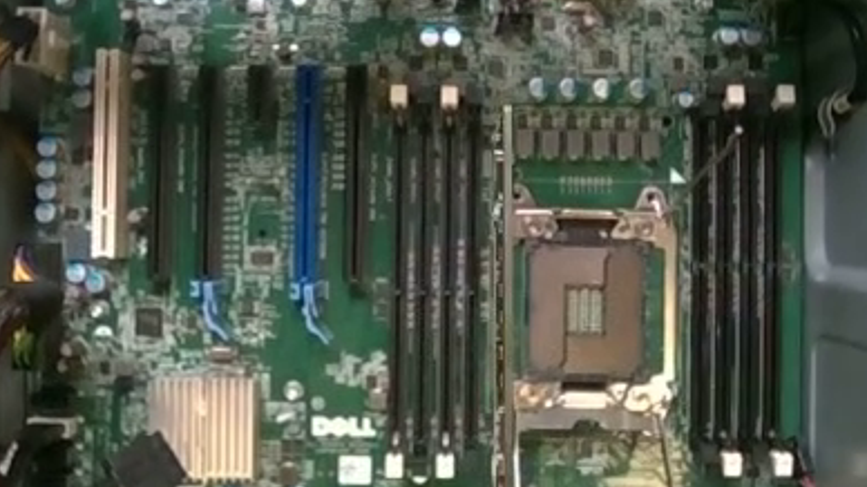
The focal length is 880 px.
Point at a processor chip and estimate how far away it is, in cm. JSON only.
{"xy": [586, 287], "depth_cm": 36.8}
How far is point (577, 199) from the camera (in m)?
0.370
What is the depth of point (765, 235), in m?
0.366
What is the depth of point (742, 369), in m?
0.365
